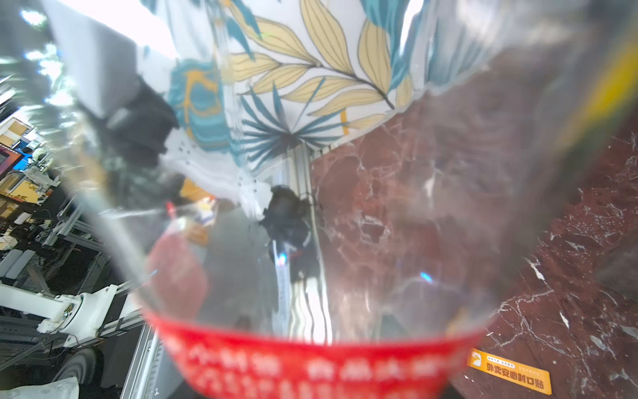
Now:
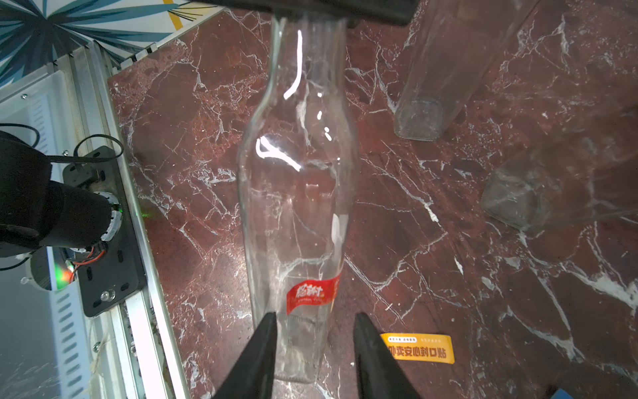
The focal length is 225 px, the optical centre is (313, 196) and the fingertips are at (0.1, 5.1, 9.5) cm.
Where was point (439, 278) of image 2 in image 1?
[542, 325]
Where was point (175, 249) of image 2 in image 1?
[334, 260]
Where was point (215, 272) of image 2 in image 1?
[356, 275]
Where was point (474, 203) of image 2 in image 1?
[586, 272]
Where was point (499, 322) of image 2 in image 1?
[610, 380]
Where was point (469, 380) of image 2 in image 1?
out of view
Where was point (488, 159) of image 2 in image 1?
[606, 237]
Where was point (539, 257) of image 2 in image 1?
out of view
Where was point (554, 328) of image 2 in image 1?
out of view
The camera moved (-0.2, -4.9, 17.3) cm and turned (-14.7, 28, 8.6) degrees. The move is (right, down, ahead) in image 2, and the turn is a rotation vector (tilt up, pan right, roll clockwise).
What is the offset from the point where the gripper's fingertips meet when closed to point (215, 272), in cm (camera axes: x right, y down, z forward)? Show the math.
Match in image 1: (356, 275)
Lens distortion: small
Without the rotation = (356, 275) rotated by (14.7, -28, -8.6) degrees = (251, 216)
Parallax in y = 216 - 272 = -56 px
Pixels from centre = 216 - 196 = 20 px
Depth = (focal length * move down - pixels from centre * move ahead) / parallax = (225 * (-4.9) - 20 * 17.3) / (-56) = (-1102.5 - 346) / (-56) = -1448.5 / (-56) = 25.9 cm
Right of the camera ≈ -11.3 cm
Down from the camera ≈ 8.2 cm
Offset = (right, down, depth) - fingertips = (-11.3, 8.2, 25.9) - (0.1, 5.1, 9.5) = (-11.4, 3.1, 16.4) cm
Between the fingers? no
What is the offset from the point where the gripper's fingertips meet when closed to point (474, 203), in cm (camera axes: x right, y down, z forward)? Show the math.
Match in image 1: (586, 272)
Lens distortion: small
Without the rotation = (586, 272) rotated by (14.7, -28, -8.6) degrees = (405, 176)
Parallax in x = 405 - 474 = -69 px
Pixels from centre = 405 - 313 = 92 px
Depth = (focal length * move right - pixels from centre * move ahead) / parallax = (225 * (-0.2) - 92 * 17.3) / (-69) = (-45 - 1591.6) / (-69) = -1636.6 / (-69) = 23.7 cm
Right of the camera = (x - centre x) * depth / focal length = (474 - 313) * 23.7 / 225 = 17.0 cm
Down from the camera = (y - centre y) * depth / focal length = (203 - 196) * 23.7 / 225 = 0.7 cm
Offset = (right, down, depth) - fingertips = (17.0, 0.7, 23.7) - (0.1, 5.1, 9.5) = (16.9, -4.4, 14.2) cm
Between the fingers? no
